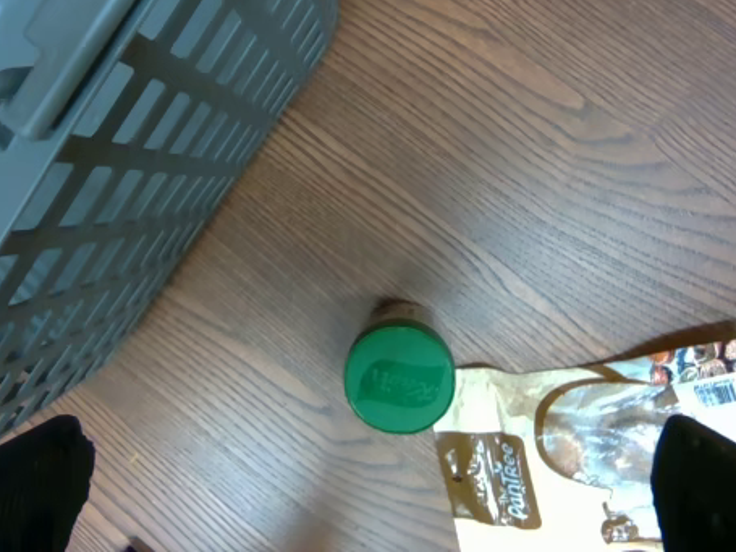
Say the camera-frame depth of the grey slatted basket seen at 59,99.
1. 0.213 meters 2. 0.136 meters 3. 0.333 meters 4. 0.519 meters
2. 0.136 meters
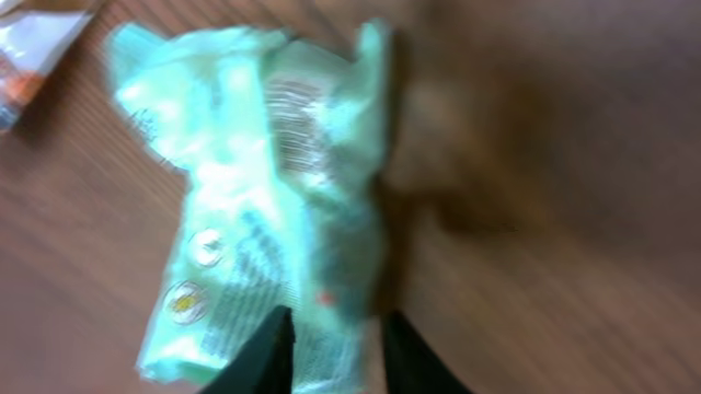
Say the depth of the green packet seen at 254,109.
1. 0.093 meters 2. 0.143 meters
1. 0.093 meters
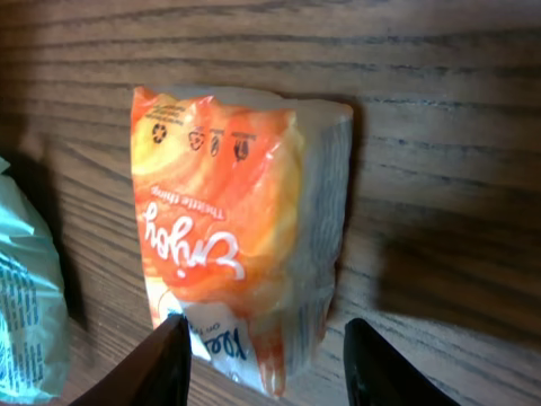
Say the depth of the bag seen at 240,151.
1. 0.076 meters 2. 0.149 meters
1. 0.076 meters
